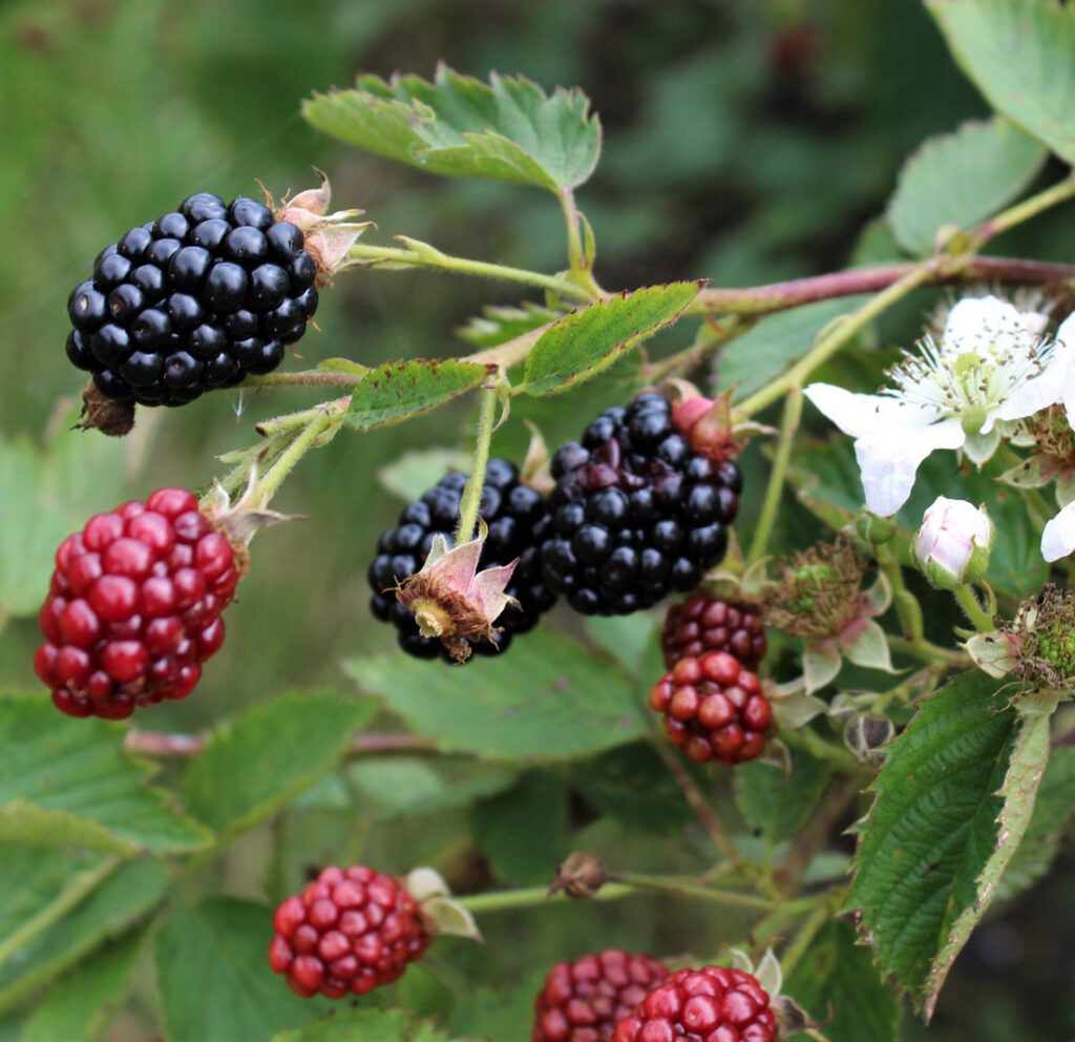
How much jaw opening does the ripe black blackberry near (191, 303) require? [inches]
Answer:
0.7 in
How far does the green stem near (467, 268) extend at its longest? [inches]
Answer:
1.0 in
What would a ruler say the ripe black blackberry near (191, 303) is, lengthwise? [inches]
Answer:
1.0 in
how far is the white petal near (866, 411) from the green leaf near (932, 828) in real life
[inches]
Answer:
1.7 in
